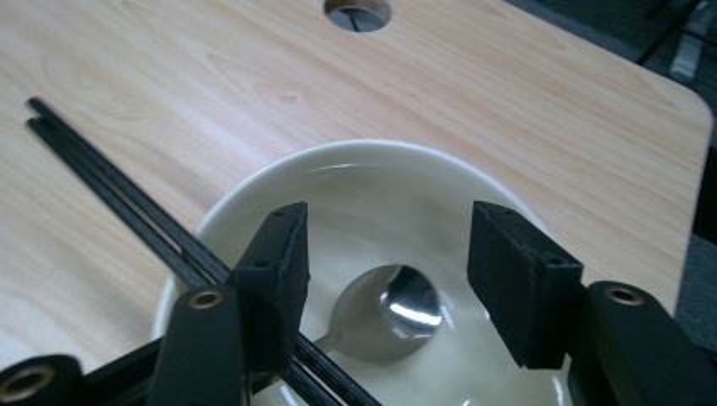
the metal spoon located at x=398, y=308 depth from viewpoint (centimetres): 14
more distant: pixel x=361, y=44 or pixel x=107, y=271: pixel x=361, y=44
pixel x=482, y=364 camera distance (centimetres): 14
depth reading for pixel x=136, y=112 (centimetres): 21
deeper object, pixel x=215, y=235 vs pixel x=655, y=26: pixel x=655, y=26
